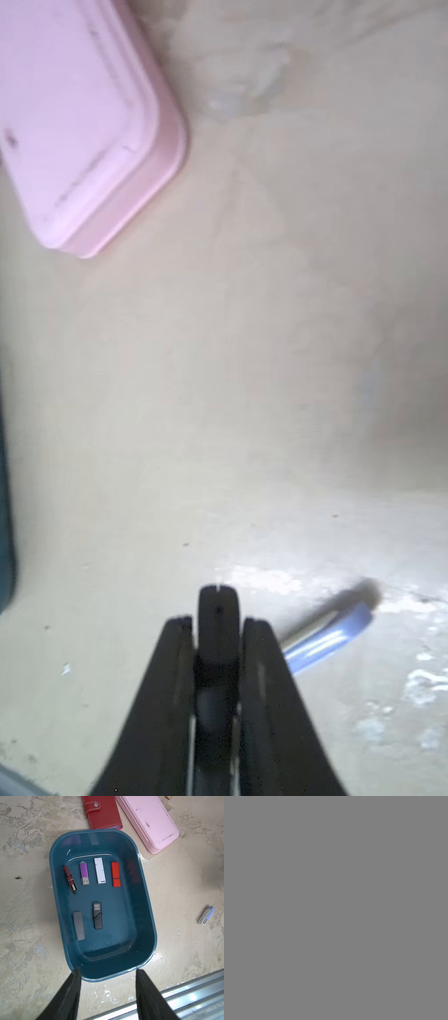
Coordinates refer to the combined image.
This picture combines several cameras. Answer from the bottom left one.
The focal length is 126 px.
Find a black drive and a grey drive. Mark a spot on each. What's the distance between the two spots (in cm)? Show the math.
Black drive: pixel (97, 915), depth ≈ 26.8 cm
Grey drive: pixel (79, 925), depth ≈ 25.8 cm
Difference in the image plane ≈ 4.1 cm
Depth difference = 26.8 - 25.8 = 1.0 cm
Straight-line distance = √(difference in the image plane² + depth difference²) = √(4.1² + 1.0²) = 4.2 cm
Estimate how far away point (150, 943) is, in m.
0.239
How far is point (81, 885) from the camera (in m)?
0.277
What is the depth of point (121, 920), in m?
0.286
